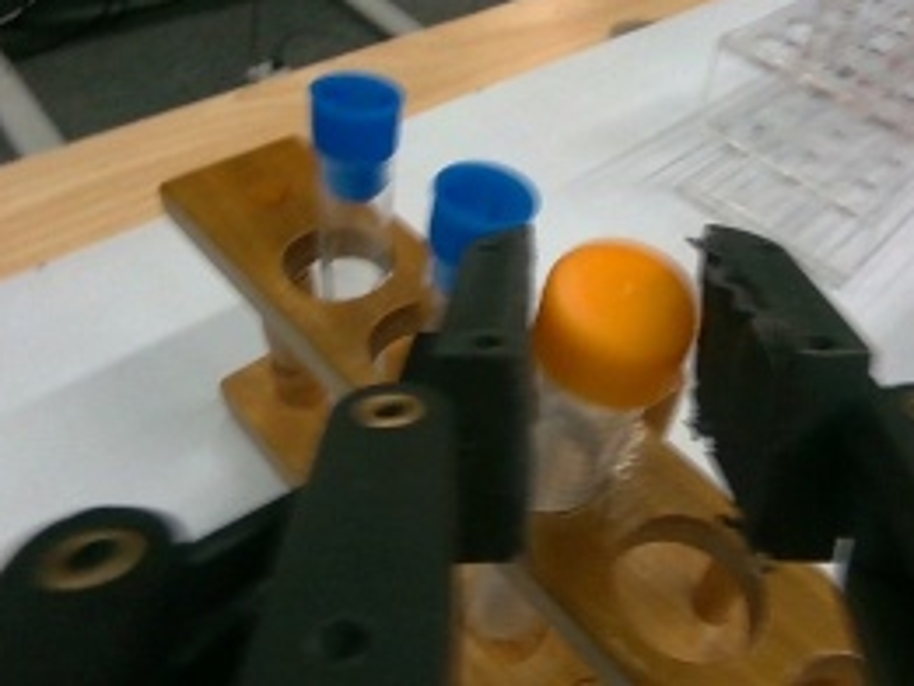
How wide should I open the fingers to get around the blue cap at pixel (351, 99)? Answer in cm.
1.5 centimetres

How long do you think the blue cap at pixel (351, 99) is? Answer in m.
0.023 metres

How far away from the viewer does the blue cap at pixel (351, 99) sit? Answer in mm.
134 millimetres

